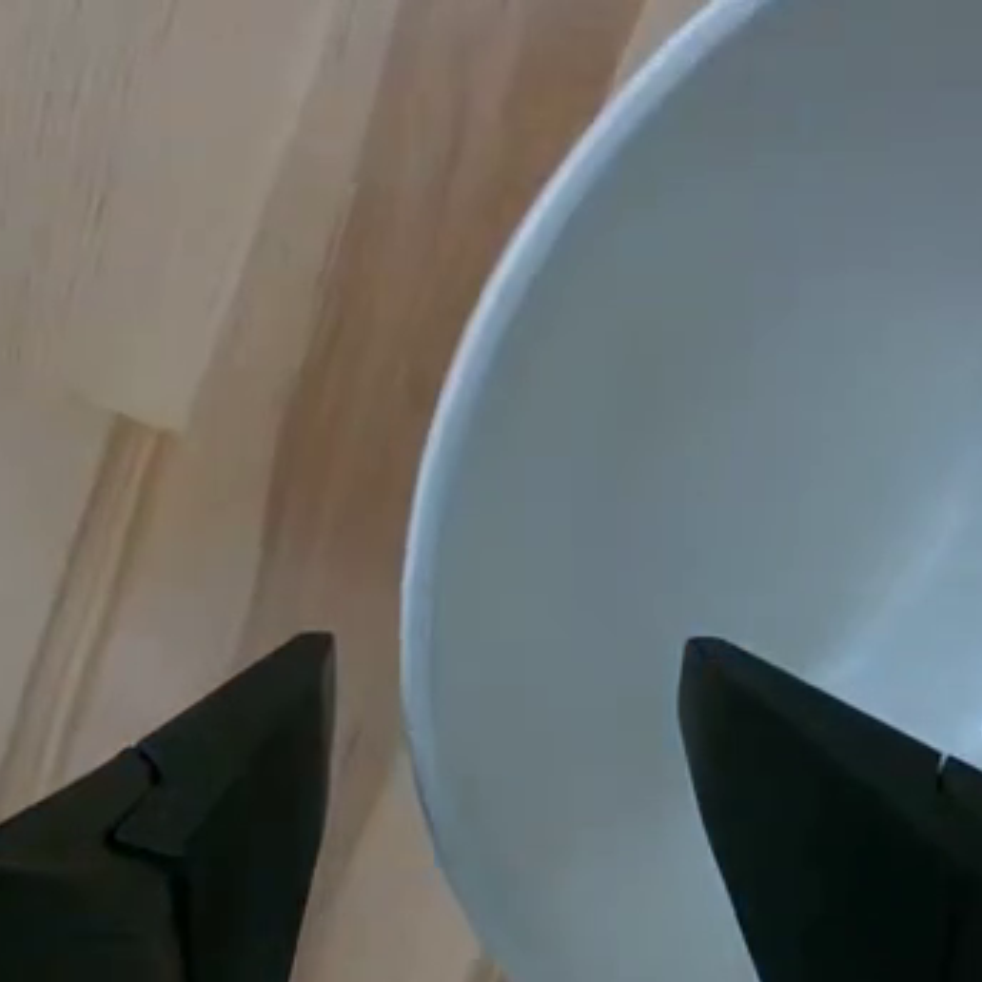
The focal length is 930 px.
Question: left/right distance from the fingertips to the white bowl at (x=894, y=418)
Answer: 2.6 inches right.

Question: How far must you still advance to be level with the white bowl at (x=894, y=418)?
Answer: 2.2 inches.

